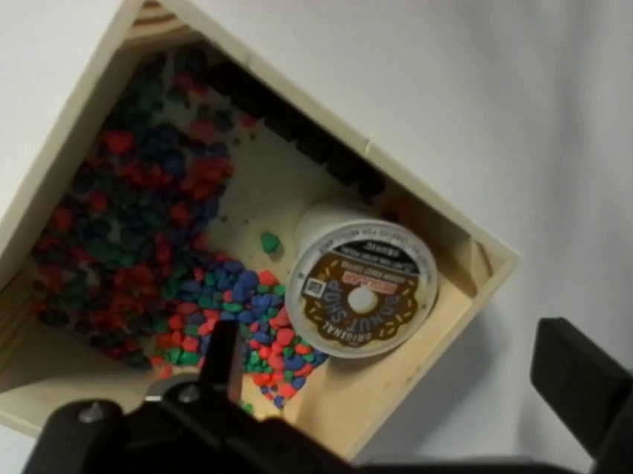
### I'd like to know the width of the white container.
4.9 centimetres

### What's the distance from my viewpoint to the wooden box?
18.4 centimetres

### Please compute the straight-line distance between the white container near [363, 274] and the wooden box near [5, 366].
12.3 centimetres

